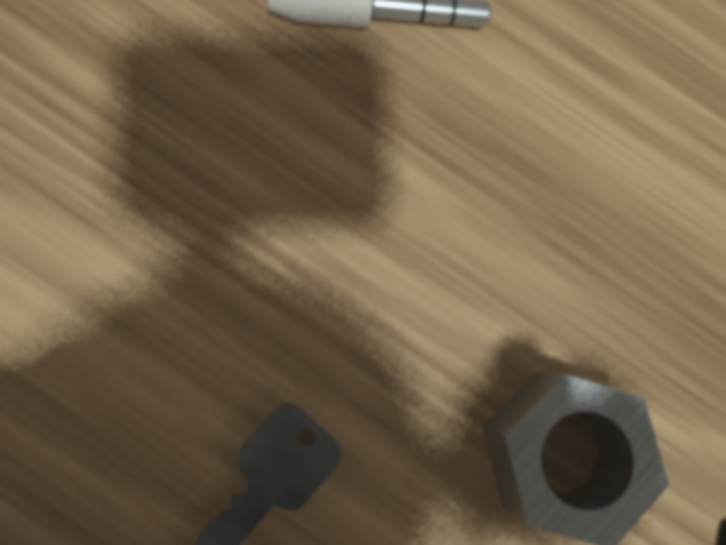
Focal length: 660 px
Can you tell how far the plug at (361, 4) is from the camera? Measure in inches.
6.1 inches
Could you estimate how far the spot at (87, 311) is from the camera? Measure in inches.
5.9 inches
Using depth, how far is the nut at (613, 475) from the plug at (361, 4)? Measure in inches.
4.8 inches
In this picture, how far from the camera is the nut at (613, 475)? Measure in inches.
5.8 inches
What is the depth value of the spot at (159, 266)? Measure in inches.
6.0 inches
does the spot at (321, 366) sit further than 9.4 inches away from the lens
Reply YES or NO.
NO
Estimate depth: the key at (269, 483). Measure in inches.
5.7 inches
